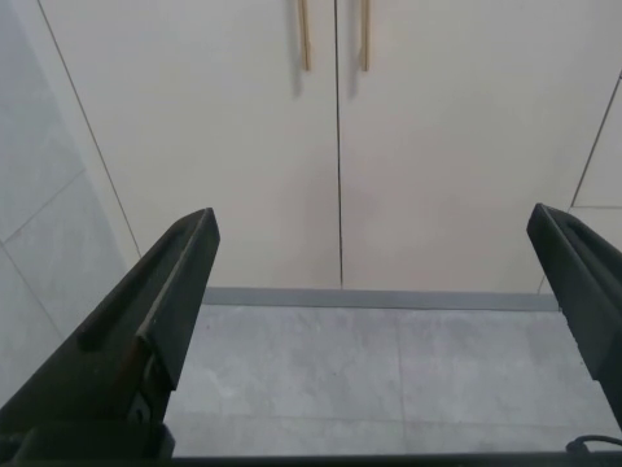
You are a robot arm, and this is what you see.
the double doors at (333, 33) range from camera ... 0.56 m
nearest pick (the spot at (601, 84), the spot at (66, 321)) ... The spot at (601, 84)
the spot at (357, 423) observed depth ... 0.76 m
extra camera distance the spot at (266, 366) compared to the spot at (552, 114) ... 0.28 m
